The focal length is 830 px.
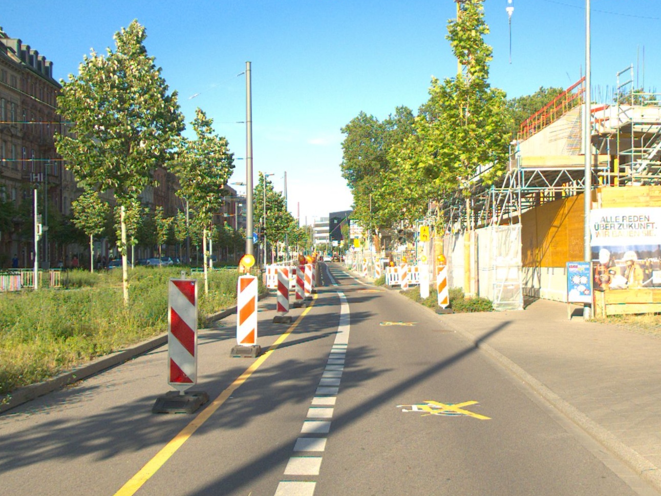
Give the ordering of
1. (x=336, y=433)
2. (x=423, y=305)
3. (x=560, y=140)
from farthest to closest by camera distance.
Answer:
1. (x=560, y=140)
2. (x=423, y=305)
3. (x=336, y=433)

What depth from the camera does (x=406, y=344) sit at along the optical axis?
1458cm

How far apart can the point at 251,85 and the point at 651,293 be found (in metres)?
23.9

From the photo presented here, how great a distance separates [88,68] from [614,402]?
1372 centimetres

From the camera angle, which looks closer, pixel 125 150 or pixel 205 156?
pixel 125 150

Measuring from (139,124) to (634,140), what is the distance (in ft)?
78.1

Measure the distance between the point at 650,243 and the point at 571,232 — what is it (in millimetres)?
6327

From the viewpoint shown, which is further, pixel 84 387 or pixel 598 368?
pixel 598 368

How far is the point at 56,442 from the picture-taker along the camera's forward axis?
22.4 ft

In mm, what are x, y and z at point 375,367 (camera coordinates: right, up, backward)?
(623, -1582, -11515)

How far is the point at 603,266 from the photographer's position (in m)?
18.1

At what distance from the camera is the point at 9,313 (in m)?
14.7

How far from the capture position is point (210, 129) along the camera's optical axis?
1109 inches

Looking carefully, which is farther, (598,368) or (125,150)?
(125,150)

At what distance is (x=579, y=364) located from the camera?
11.0m

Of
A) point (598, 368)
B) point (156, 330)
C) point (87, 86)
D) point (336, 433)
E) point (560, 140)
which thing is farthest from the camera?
point (560, 140)

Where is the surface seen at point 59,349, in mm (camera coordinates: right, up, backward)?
(-3859, -1380, -12087)

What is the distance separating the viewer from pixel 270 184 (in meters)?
51.7

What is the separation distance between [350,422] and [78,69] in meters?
12.8

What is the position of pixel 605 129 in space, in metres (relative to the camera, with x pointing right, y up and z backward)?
(11.13, 4.56, -32.77)

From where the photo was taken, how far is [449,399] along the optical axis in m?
8.84

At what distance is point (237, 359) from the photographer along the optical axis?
1236cm

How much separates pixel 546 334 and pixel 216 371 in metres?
6.78
